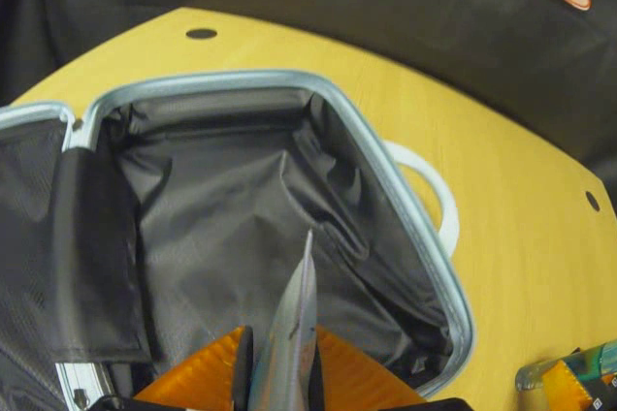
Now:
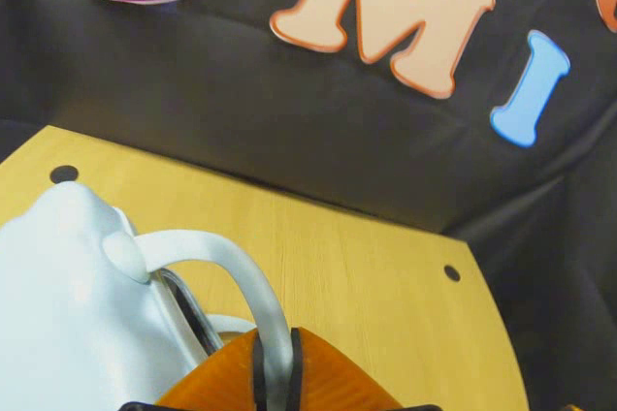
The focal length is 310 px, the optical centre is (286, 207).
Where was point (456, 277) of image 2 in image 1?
[596, 207]
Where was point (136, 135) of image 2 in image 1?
[280, 13]
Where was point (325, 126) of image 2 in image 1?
[478, 14]
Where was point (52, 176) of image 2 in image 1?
[188, 35]
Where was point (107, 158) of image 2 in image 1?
[246, 27]
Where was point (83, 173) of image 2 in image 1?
[222, 34]
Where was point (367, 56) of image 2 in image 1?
out of view
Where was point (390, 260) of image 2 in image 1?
[540, 168]
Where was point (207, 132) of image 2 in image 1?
[358, 10]
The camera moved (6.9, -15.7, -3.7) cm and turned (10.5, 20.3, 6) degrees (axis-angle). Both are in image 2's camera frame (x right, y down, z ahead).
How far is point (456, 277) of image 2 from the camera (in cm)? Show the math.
Match in image 1: (596, 207)
Lens distortion: too large to triangulate
Depth ≈ 66.4 cm
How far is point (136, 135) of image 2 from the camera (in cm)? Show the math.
Match in image 1: (280, 13)
Lens distortion: too large to triangulate
Depth ≈ 56.0 cm
